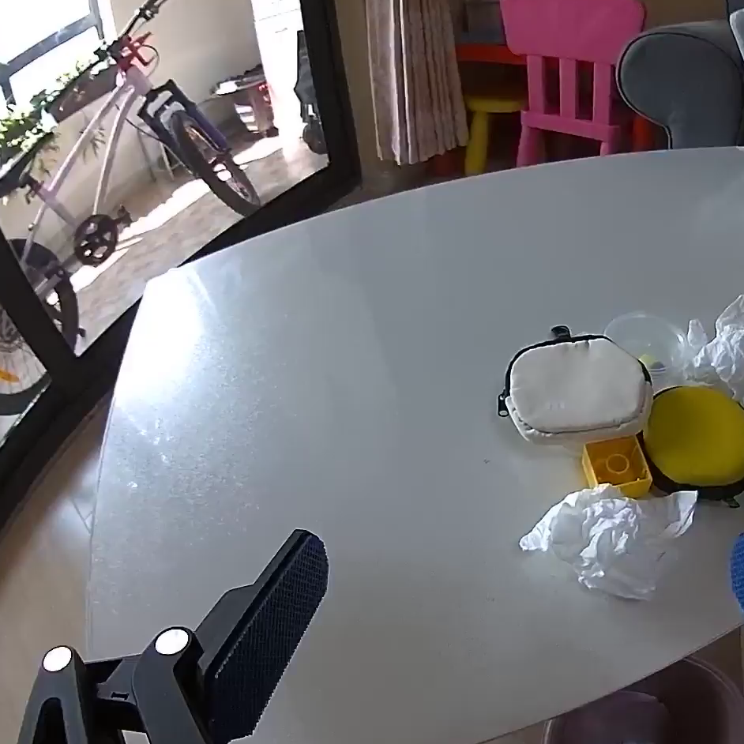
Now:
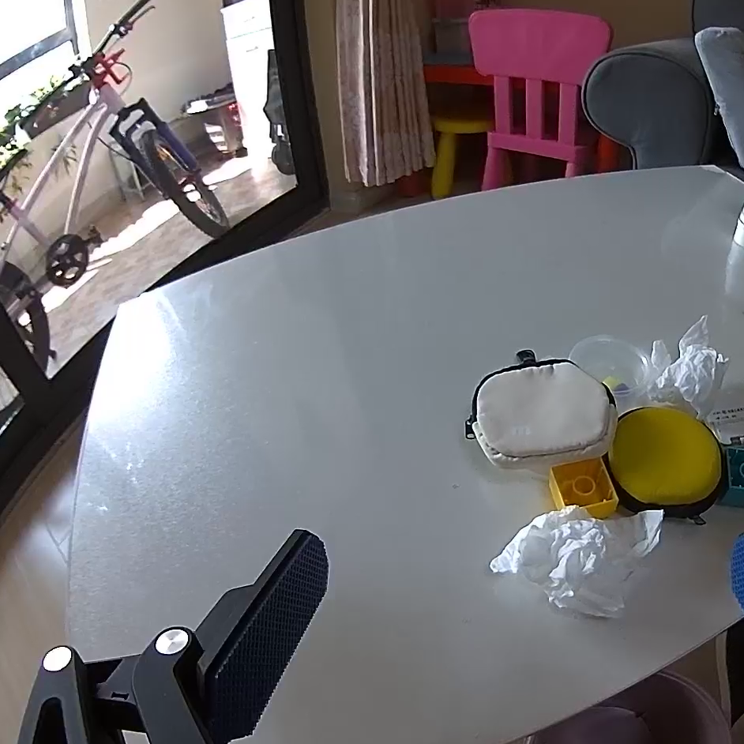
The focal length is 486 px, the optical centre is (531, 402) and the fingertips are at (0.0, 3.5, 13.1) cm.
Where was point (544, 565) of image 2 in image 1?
[575, 543]
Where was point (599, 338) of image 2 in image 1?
[636, 314]
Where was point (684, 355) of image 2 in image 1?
[721, 334]
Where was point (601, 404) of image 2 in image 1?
[636, 382]
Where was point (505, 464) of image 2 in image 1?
[538, 440]
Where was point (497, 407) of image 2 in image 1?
[530, 382]
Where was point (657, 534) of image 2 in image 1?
[690, 515]
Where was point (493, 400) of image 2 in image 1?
[526, 374]
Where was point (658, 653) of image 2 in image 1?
[687, 638]
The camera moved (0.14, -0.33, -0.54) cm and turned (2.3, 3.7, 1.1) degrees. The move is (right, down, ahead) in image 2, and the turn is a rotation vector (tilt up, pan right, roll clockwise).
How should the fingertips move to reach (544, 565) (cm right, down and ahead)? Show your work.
Match in image 1: (575, 543)
Lens distortion: small
Corrected for the turn = (575, 543) rotated by (-2.3, -3.7, -1.1) degrees = (547, 563)
Disparity in x = 547 − 544 = 3 px, too small to triangulate
Estimated depth ≈ 24.7 cm
Right of the camera ≈ 0.7 cm
Down from the camera ≈ 8.6 cm
Offset = (right, down, depth) − fingertips = (0.7, 8.6, 24.7) − (0.0, 3.5, 13.1) = (0.7, 5.1, 11.6) cm
Between the fingers? no
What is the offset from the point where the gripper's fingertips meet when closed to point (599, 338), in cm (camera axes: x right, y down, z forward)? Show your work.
Match in image 1: (636, 314)
Lens distortion: small
Corrected for the turn = (636, 314) rotated by (-2.3, -3.7, -1.1) degrees = (602, 333)
Disparity in y = 333 − 338 = -5 px, too small to triangulate
Estimated depth ≈ 35.6 cm
Right of the camera ≈ 5.1 cm
Down from the camera ≈ -4.8 cm
Offset = (right, down, depth) − fingertips = (5.1, -4.8, 35.6) − (0.0, 3.5, 13.1) = (5.1, -8.3, 22.5) cm
Between the fingers? no
